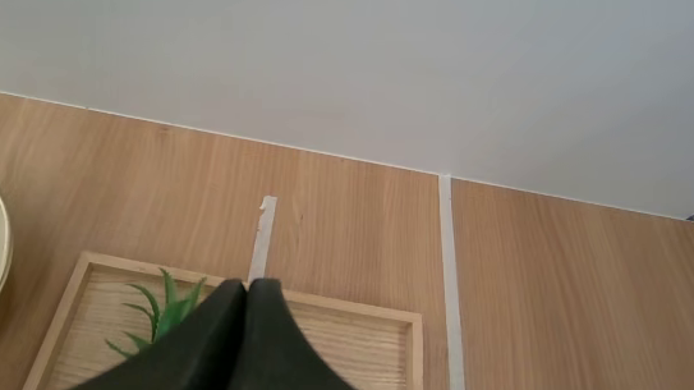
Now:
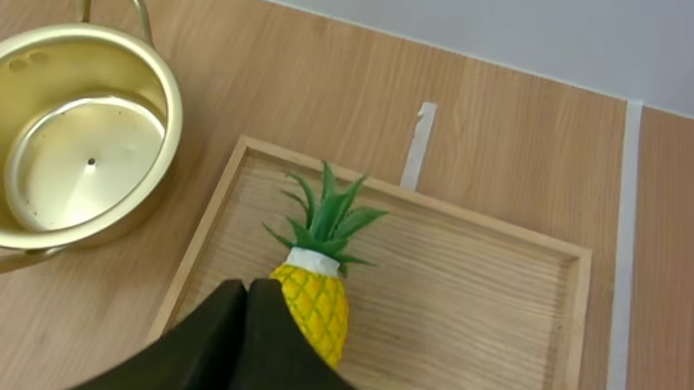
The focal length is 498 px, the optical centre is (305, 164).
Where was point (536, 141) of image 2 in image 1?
[367, 220]
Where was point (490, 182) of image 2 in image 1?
[331, 264]
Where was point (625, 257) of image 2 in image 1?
[453, 315]
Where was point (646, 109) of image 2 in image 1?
[453, 180]
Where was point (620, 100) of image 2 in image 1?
[433, 175]
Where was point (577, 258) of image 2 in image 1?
[410, 324]
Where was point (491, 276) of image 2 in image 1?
[339, 355]
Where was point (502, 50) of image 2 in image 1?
[329, 142]
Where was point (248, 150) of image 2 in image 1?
[91, 265]
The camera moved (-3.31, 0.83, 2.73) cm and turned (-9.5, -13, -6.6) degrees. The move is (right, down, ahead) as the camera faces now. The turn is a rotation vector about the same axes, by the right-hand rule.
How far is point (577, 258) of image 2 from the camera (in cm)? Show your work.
In image 1: (410, 324)
Lens distortion: small
Corrected for the turn = (410, 324) rotated by (9.5, 13, 6.6) degrees = (513, 263)
Disparity in x = 513 − 577 = -64 px
Pixels from centre = 513 − 305 = 208 px
Depth = (focal length × move right − pixels from centre × move ahead) / disparity = (498 × (-3.31) − 208 × 2.73) / (-64) = (-1648.38 − 567.84) / (-64) = -2216.22 / (-64) = 34.6 cm
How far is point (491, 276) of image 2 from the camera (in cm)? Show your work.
In image 1: (339, 355)
Lens distortion: small
Corrected for the turn = (339, 355) rotated by (9.5, 13, 6.6) degrees = (434, 279)
Disparity in x = 434 − 491 = -57 px
Pixels from centre = 434 − 305 = 129 px
Depth = (focal length × move right − pixels from centre × move ahead) / disparity = (498 × (-3.31) − 129 × 2.73) / (-57) = (-1648.38 − 352.17) / (-57) = -2000.55 / (-57) = 35.1 cm
